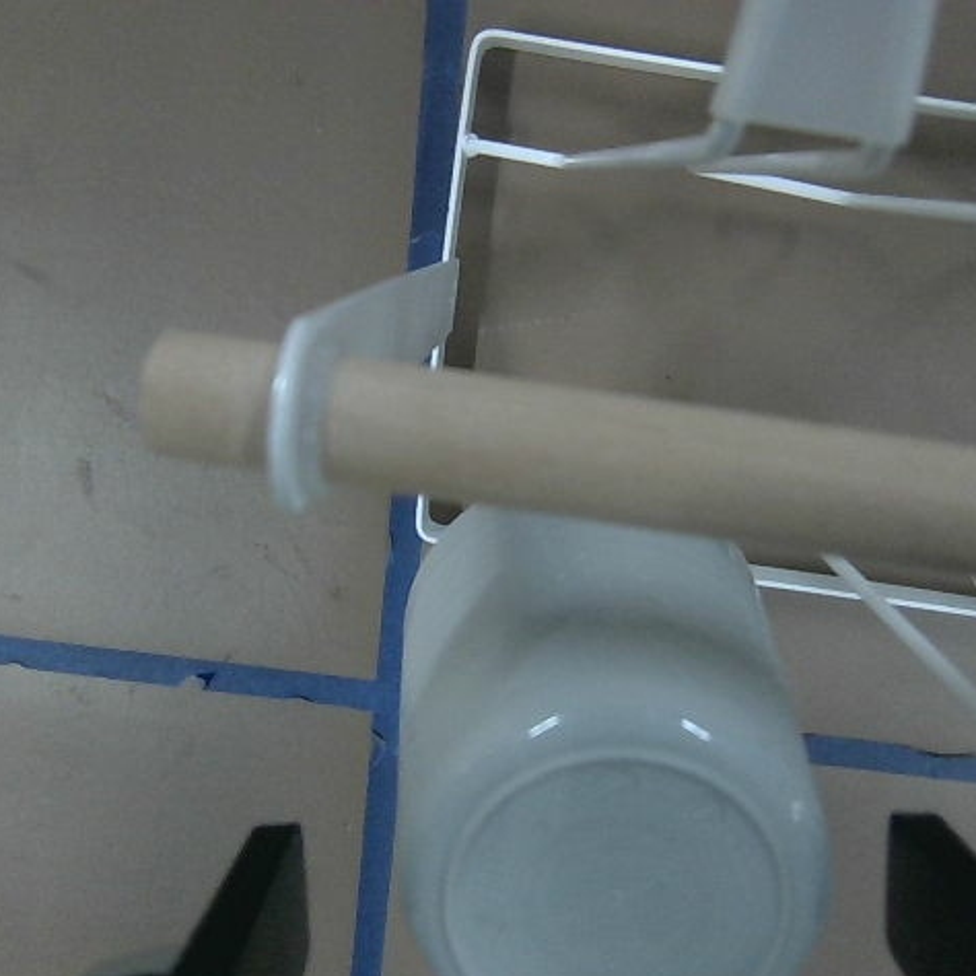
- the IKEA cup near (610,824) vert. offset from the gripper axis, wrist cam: 2 centimetres up.
